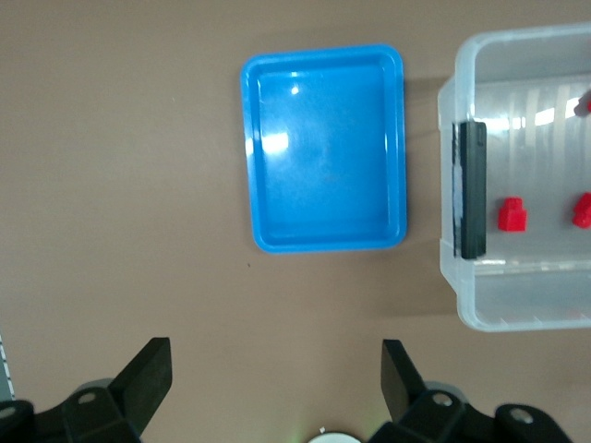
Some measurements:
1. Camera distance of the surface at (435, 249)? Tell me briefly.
Measured from the camera, the surface at (435, 249) is 25.2 in away.
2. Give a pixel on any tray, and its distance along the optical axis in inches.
(323, 148), 24.5 in
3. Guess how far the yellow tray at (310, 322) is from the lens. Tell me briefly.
I'd need a view that shows the yellow tray, and this one doesn't.
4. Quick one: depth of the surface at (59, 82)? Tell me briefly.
The surface at (59, 82) lies at roughly 24.9 in from the camera.
